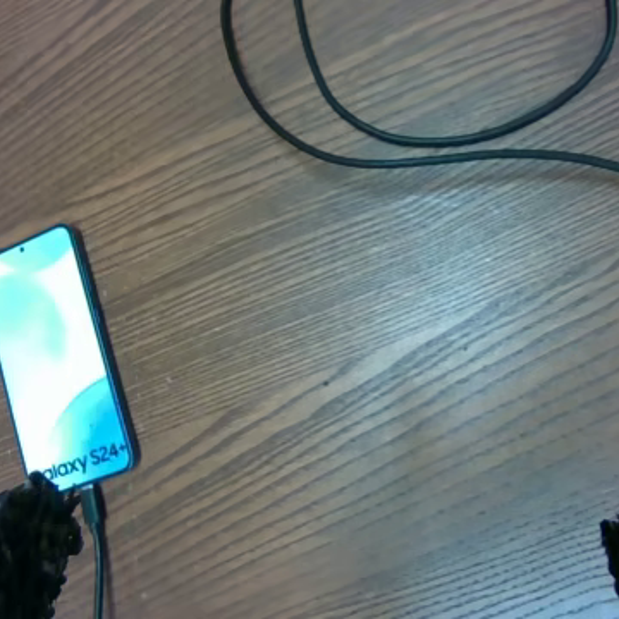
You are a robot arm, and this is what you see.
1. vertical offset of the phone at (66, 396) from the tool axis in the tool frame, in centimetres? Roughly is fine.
down: 12 cm
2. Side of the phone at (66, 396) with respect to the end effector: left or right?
left
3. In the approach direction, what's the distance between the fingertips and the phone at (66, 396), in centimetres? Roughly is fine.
roughly 21 cm
